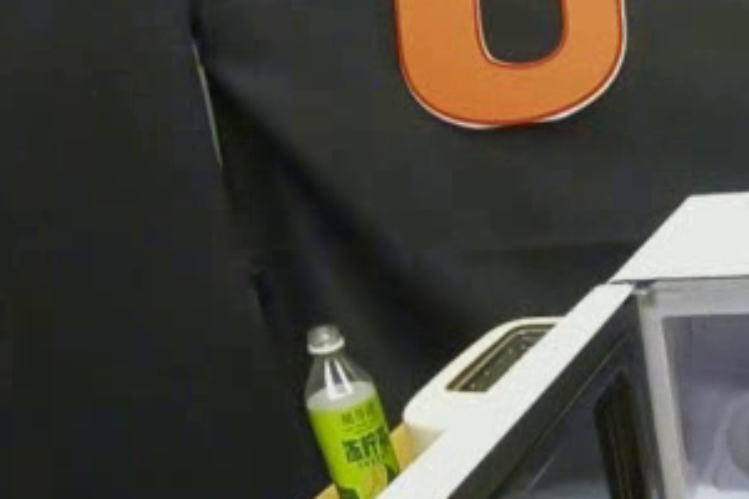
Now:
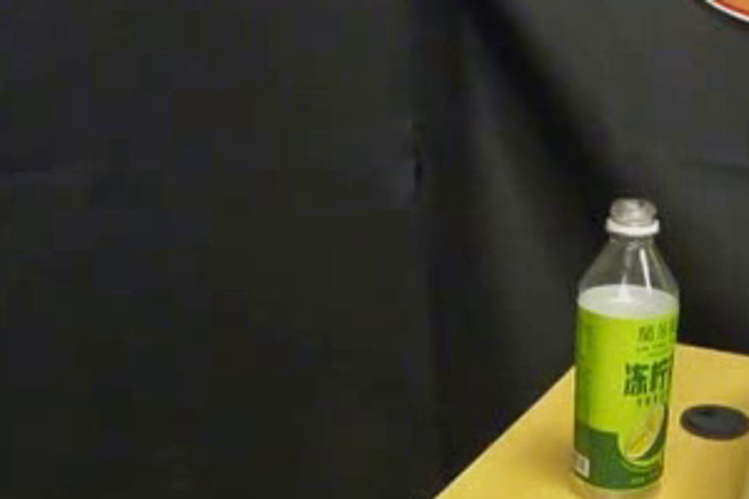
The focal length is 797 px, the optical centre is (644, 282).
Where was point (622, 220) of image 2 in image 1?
[316, 343]
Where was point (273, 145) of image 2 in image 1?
[142, 296]
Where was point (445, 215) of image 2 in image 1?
[294, 321]
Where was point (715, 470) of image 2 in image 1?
out of view
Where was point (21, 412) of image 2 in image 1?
out of view
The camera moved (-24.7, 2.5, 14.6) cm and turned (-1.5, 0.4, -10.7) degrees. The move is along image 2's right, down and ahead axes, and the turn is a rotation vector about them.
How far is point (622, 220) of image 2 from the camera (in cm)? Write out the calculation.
Same point in image 1: (316, 343)
Lens distortion: too large to triangulate
Estimated depth ≈ 43.5 cm
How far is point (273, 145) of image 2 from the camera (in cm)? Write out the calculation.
Same point in image 1: (142, 296)
Lens distortion: too large to triangulate
Estimated depth ≈ 64.0 cm
